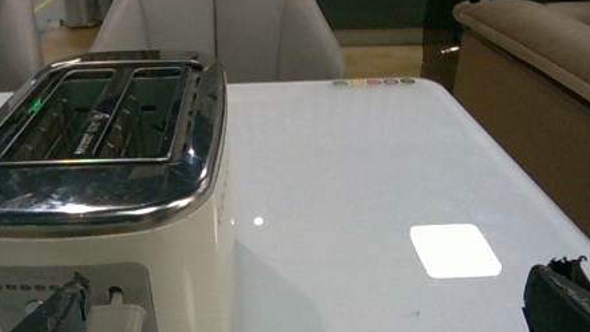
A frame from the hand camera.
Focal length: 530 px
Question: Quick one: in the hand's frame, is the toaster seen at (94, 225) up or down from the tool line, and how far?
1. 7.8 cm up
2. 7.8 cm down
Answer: 2. 7.8 cm down

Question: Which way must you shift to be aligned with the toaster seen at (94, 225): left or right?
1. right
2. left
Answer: 2. left

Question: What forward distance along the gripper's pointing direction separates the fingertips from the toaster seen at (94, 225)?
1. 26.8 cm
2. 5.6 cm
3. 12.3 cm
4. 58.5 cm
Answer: 3. 12.3 cm

